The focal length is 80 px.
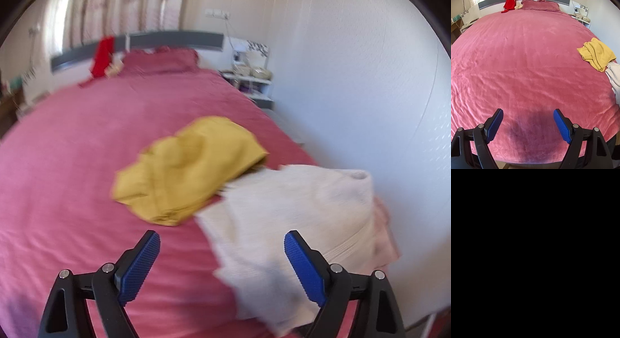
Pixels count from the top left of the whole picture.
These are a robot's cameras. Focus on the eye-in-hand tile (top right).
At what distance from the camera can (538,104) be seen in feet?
0.73

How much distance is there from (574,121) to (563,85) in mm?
121

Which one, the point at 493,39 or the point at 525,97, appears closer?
the point at 525,97

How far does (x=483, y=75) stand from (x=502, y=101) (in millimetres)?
130

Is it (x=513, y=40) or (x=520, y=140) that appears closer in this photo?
(x=520, y=140)

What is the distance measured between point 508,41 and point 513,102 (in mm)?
307

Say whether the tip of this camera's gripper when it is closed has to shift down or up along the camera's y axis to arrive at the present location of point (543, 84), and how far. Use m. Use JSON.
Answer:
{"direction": "up", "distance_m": 0.040}

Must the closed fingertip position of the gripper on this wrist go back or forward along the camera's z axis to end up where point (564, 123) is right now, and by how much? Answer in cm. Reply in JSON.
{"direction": "back", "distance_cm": 5.1}

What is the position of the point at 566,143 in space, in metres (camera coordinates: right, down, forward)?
(0.094, 0.167, 0.170)

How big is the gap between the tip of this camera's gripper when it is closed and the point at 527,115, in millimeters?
88

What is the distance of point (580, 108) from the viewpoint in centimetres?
22.1

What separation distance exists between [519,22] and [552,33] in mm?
297

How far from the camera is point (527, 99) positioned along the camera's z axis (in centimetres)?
22.5

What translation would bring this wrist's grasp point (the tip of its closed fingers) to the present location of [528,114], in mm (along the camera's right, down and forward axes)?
(-6, 41, 77)

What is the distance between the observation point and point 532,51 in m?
0.32

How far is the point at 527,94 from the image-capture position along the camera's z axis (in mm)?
232

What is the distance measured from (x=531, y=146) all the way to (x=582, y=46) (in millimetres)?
548

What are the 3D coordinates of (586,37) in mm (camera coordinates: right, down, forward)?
(435, -397, 489)

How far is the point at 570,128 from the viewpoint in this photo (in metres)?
0.07

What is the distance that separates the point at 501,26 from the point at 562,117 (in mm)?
680

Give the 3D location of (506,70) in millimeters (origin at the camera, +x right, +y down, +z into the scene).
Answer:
(-102, -49, 265)

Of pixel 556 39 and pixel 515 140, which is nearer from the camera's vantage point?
pixel 515 140

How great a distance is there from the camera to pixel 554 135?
0.598 feet

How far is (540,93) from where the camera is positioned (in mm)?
237

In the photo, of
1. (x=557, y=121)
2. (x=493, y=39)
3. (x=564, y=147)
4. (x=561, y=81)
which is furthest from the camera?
(x=493, y=39)

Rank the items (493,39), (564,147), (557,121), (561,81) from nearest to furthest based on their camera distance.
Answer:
(557,121)
(564,147)
(561,81)
(493,39)

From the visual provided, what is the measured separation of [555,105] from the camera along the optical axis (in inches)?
8.76
